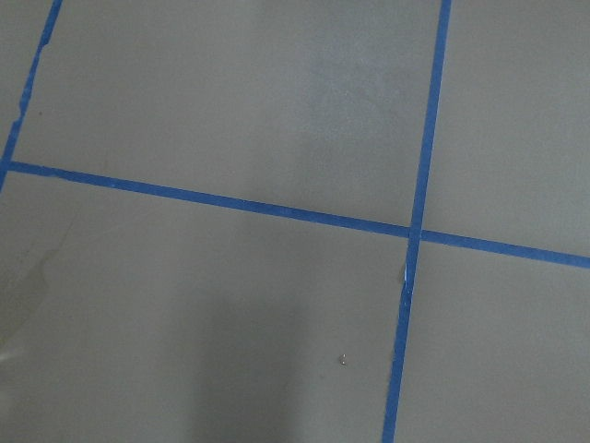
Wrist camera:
Operator: camera to pixel 216,174 distance pls
Tell me briefly.
Robot: Its depth is about 407 mm.
Operator: So how far away from us is pixel 43,305 in this picture? Tell me briefly.
Robot: About 390 mm from the camera.
Operator: Compute the depth of pixel 429,406 in camera coordinates. Tell me briefly.
Robot: Estimated at 362 mm.
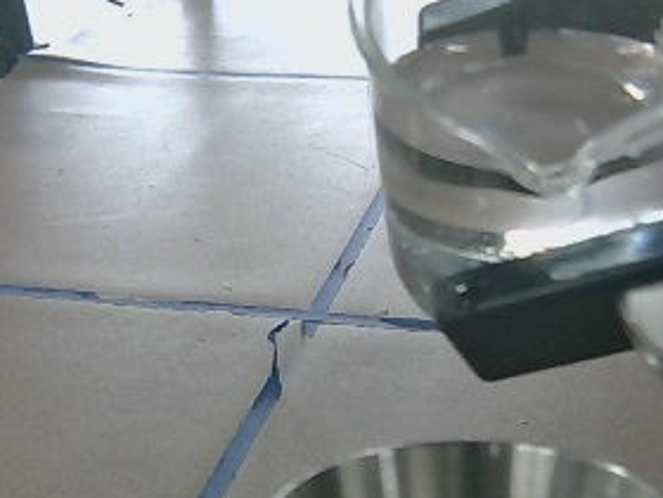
Operator: camera to pixel 491,207 distance pls
Tell me briefly.
Robot: Its depth is about 152 mm.
Operator: So how far away from us is pixel 353,361 in this picture? Tell me briefly.
Robot: About 557 mm from the camera.
Operator: Compute the depth of pixel 434,354 in camera coordinates. Tell me briefly.
Robot: Estimated at 556 mm.
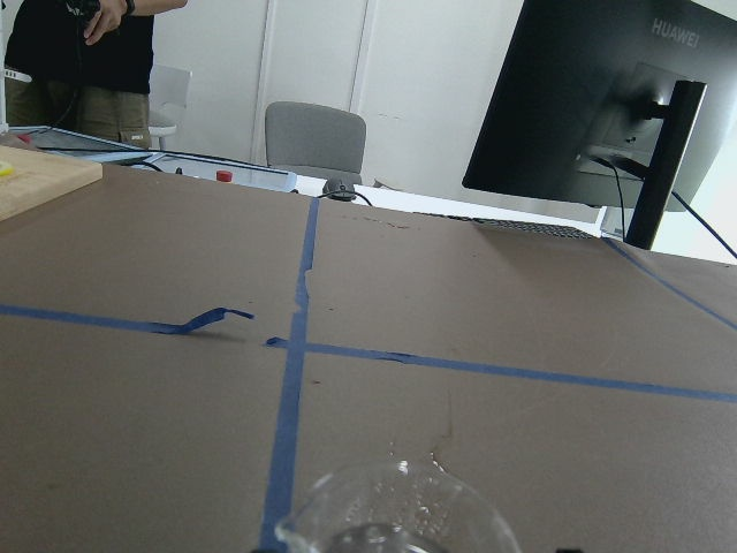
Operator: camera to pixel 631,39 distance pls
Tell me briefly.
Robot: Its depth is about 737 mm.
Operator: So how far away from us is pixel 195,327 in this picture? Tell me briefly.
Robot: About 307 mm from the camera.
Operator: Compute the depth of pixel 194,484 in camera coordinates. Tell me briefly.
Robot: Estimated at 200 mm.
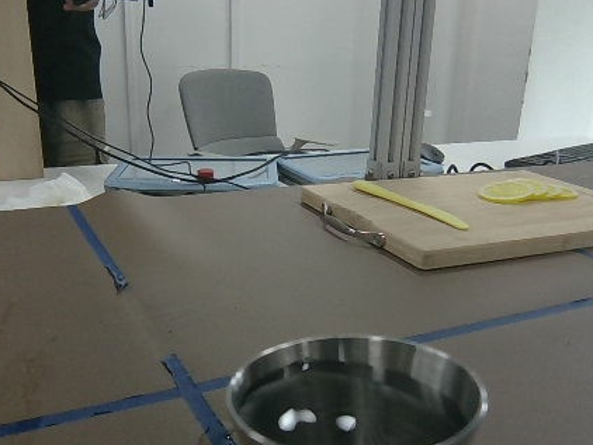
Operator: camera to pixel 440,289 distance pls
Tell me briefly.
Robot: Its depth is about 502 mm.
Operator: So how far away from us is pixel 308,62 in this picture? Tell me briefly.
Robot: About 2896 mm from the camera.
Operator: Compute the depth of pixel 177,40 in camera coordinates. Tell me briefly.
Robot: Estimated at 2602 mm.
